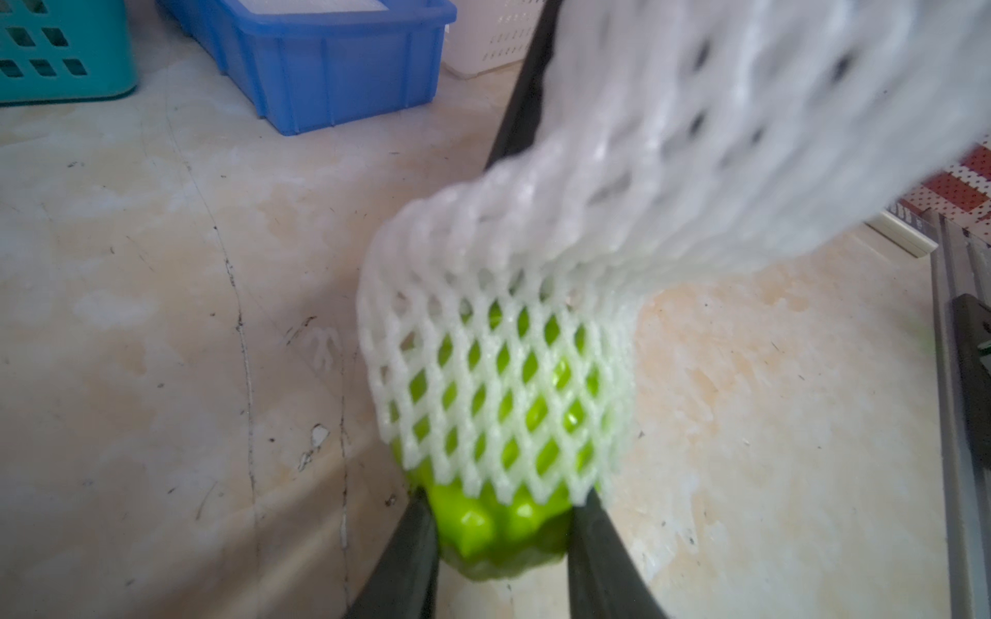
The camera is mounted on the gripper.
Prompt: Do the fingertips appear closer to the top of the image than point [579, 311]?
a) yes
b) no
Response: b

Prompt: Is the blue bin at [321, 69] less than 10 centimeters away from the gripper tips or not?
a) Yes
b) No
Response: b

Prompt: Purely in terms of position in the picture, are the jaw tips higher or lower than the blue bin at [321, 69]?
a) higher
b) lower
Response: b

